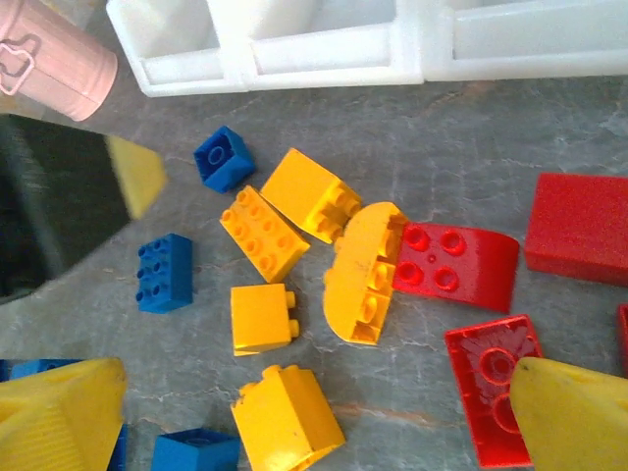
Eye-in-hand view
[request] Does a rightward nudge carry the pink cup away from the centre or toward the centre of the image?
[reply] toward the centre
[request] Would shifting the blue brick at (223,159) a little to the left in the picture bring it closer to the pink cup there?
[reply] yes
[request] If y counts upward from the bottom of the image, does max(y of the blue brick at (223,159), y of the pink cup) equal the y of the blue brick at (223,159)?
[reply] no
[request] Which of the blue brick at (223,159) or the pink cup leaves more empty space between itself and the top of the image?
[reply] the blue brick
